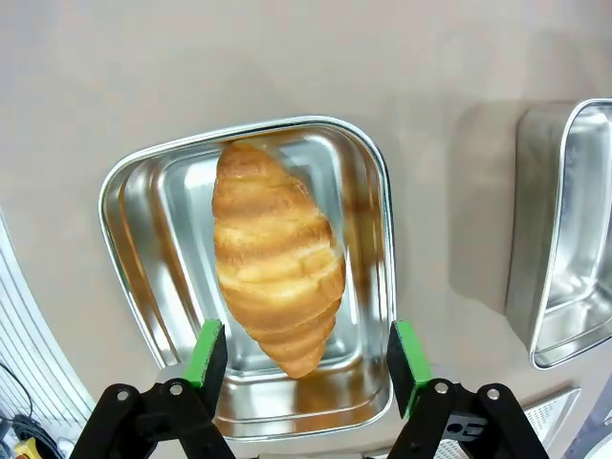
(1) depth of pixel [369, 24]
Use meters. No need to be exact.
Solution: 0.16 m.
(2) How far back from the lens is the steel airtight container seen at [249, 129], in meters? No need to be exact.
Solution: 0.13 m.
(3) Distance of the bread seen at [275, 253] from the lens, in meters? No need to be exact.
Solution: 0.16 m.
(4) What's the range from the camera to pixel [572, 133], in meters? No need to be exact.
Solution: 0.19 m.
